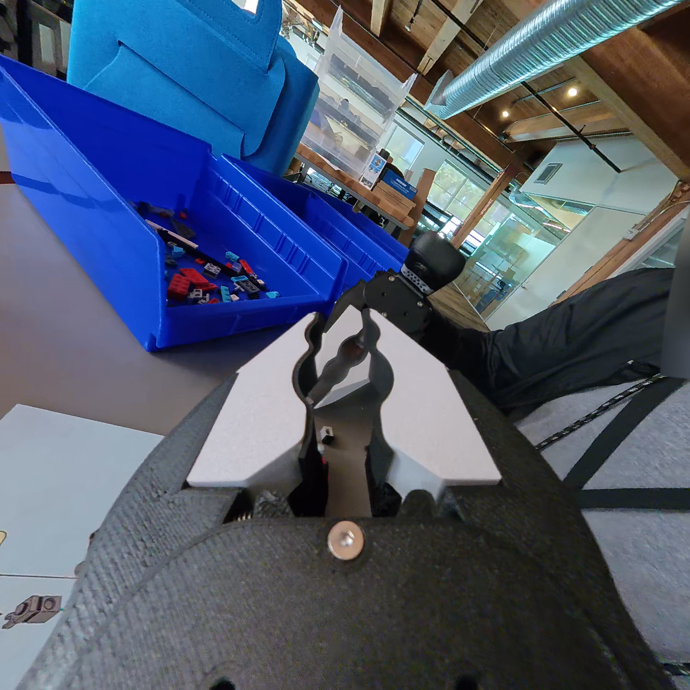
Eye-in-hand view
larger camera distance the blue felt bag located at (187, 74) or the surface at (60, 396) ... The blue felt bag located at (187, 74).
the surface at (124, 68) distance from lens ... 41.7 centimetres.
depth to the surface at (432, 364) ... 9.7 centimetres.
